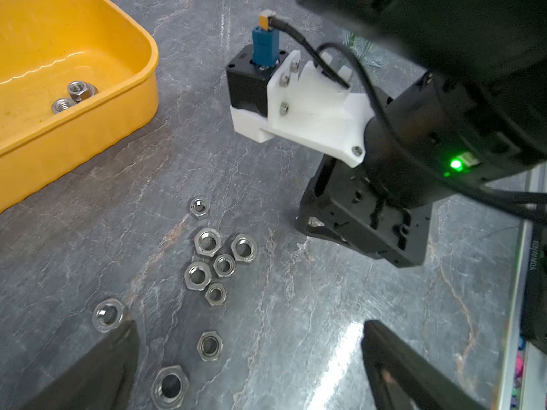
To put the yellow storage box at [1, 53] dead centre, is aiming the camera a bit more to the right the correct fix? no
After mirroring the image left-to-right, on which side of the gripper, right or left, would the nut at [170, 382] sit? right
